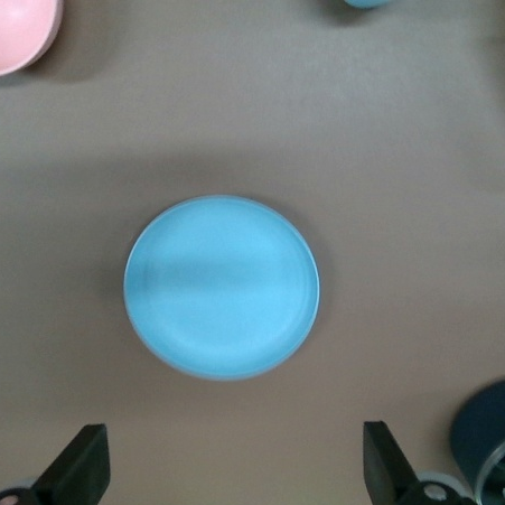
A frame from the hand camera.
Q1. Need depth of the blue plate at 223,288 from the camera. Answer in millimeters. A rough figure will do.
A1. Depth: 463 millimetres.

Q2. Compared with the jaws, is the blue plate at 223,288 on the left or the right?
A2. That's left.

